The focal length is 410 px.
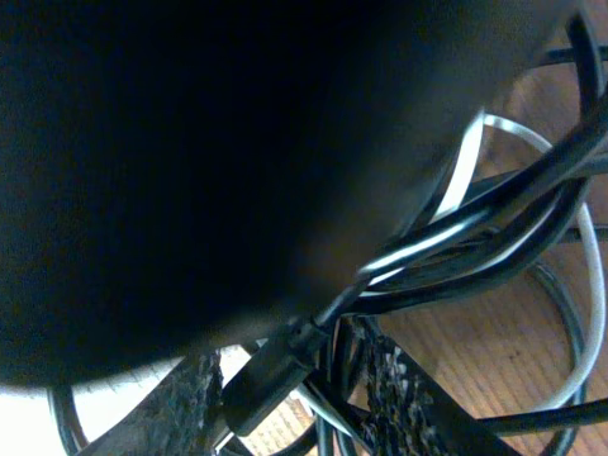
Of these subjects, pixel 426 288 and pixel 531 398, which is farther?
pixel 531 398

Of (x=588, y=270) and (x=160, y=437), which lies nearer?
(x=160, y=437)

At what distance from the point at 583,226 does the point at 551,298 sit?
24 mm

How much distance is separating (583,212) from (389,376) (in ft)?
0.286

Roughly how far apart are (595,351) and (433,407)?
9.7 centimetres

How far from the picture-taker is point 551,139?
124mm

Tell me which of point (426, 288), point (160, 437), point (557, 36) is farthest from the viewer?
point (557, 36)

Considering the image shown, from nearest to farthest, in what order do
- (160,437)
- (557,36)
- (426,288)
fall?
(160,437) < (426,288) < (557,36)

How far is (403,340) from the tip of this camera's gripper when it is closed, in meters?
0.051

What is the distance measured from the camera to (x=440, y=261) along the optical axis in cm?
9.7

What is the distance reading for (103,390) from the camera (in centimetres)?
13.3

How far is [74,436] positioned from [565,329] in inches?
6.38

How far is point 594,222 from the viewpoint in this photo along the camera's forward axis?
0.415 ft

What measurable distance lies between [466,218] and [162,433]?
0.067 meters

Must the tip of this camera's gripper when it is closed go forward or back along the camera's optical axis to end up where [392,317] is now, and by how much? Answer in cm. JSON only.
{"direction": "forward", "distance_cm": 3.6}

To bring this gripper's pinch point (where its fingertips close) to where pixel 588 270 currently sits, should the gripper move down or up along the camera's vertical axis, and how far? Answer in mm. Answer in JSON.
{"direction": "up", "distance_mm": 21}

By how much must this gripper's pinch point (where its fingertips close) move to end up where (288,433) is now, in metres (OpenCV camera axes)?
(-0.001, 0.033, 0.040)

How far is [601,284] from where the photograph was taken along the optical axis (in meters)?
0.128

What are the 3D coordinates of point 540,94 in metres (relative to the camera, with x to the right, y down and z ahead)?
(0.069, -0.039, 0.122)

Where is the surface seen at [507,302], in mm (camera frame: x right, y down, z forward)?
(63, 23, 130)

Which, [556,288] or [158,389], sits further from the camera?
[556,288]

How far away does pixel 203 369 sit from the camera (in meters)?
0.084

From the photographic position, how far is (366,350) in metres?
0.092

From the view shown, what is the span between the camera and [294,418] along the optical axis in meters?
0.134

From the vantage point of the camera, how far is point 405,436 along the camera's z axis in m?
0.061

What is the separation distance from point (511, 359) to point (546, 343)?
0.012 meters

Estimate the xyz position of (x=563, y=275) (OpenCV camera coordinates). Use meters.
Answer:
(0.079, 0.015, 0.129)
